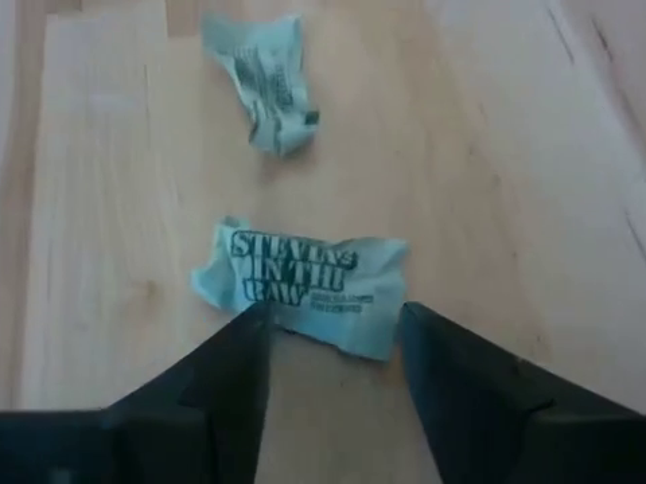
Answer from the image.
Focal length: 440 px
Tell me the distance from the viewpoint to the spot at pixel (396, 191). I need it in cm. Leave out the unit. 12.6
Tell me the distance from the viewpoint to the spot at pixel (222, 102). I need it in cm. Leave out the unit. 13.6
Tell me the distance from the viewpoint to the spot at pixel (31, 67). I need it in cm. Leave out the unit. 14.2
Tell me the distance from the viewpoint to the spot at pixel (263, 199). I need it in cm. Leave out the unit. 12.4
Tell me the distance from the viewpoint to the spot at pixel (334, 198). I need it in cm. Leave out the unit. 12.5
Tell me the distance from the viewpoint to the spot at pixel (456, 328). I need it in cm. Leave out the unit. 9.0
